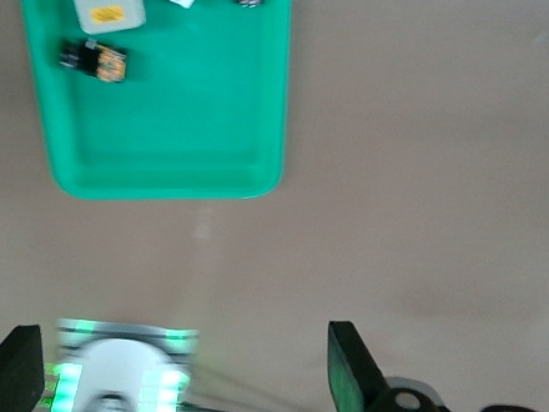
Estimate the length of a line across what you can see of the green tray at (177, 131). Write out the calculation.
Physical size ≈ 26.2 cm
Edges: (28, 41), (290, 41)
Size in pixels = 290 − 28 = 262 px
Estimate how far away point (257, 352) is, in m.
0.724
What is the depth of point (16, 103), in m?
0.543
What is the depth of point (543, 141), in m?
0.573
